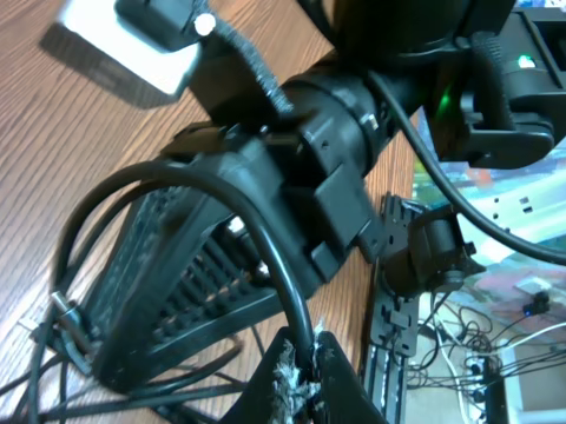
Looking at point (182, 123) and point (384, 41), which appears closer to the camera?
point (384, 41)

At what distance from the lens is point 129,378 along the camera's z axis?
130 millimetres

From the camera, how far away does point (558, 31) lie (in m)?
0.20

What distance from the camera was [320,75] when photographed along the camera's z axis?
0.575 feet

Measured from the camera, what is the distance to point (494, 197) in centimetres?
37.3

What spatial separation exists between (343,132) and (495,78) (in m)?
0.08

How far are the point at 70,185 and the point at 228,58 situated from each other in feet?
1.25

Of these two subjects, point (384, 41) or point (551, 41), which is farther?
point (551, 41)

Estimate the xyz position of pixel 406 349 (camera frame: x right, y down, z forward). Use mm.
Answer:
(157, 174, 474)

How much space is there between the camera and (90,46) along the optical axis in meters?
0.12

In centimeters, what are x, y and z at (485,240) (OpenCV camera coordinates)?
(20.7, 3.0, 37.6)

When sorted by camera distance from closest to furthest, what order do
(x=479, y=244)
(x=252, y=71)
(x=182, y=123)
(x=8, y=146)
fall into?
(x=252, y=71) → (x=479, y=244) → (x=8, y=146) → (x=182, y=123)

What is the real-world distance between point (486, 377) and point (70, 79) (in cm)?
166.1

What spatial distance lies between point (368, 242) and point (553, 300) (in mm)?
1701

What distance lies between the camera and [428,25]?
151 millimetres

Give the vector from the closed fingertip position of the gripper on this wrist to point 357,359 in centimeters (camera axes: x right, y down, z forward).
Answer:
(8.8, 15.1, 37.7)

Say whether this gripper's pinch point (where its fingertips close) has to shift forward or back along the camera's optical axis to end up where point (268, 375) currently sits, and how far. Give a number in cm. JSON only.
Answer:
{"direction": "back", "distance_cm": 2.6}

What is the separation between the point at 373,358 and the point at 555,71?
0.38 metres

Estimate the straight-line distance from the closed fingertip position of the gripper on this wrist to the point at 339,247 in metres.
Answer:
0.06

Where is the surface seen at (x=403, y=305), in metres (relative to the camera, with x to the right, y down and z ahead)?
(0.161, 0.124, 0.496)

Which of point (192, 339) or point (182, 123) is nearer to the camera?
point (192, 339)

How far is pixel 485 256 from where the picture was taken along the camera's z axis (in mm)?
379

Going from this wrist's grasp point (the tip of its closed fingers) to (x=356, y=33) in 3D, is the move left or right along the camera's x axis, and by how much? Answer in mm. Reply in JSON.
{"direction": "right", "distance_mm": 25}

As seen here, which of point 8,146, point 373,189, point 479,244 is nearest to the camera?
point 479,244

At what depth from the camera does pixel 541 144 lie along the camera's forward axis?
0.604ft

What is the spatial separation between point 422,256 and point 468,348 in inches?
52.82

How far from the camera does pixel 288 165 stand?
139 millimetres
